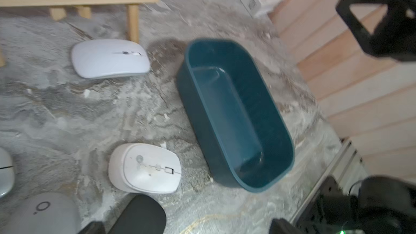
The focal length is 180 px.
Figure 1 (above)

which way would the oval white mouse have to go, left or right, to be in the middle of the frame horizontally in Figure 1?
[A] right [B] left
[A] right
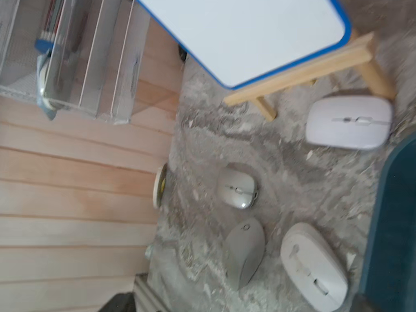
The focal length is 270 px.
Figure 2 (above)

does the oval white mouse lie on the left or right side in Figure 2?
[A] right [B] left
[A] right
